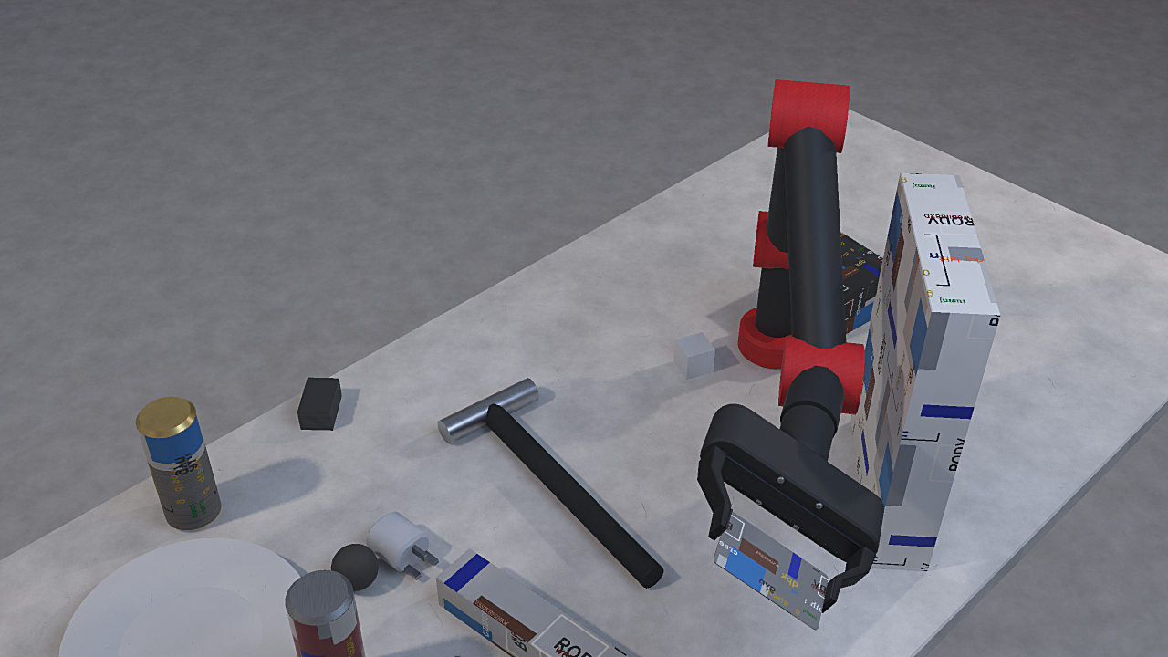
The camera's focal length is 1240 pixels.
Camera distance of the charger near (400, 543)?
1.14 meters
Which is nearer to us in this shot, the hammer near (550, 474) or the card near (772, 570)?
The card
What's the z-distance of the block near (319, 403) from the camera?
1.29 meters
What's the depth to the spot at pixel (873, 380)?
1.19 meters
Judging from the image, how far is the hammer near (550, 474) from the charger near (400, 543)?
0.17 meters
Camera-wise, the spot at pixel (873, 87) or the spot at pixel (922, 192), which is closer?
The spot at pixel (922, 192)
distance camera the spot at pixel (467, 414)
1.28 meters
